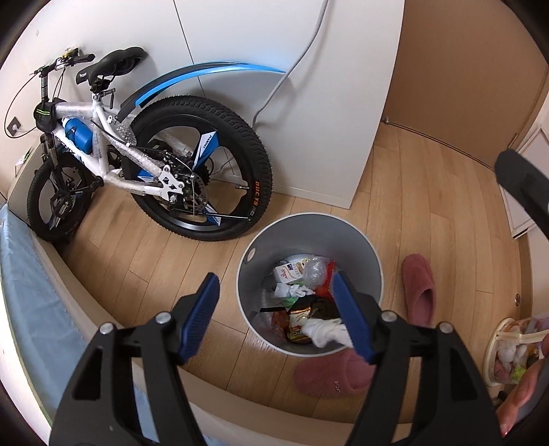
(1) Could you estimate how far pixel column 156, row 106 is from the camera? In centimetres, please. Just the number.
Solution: 35.3
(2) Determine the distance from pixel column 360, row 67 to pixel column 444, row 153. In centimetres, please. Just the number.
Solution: 83.7
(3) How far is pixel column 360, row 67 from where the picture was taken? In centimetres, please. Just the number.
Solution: 26.2
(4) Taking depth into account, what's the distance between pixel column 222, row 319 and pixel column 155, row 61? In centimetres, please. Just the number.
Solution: 70.0
